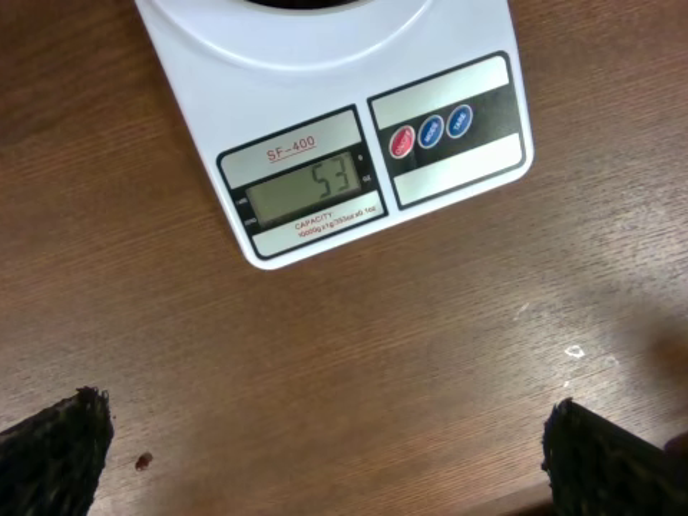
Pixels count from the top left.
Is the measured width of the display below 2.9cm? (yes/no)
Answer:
yes
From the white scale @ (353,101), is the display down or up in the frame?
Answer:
down
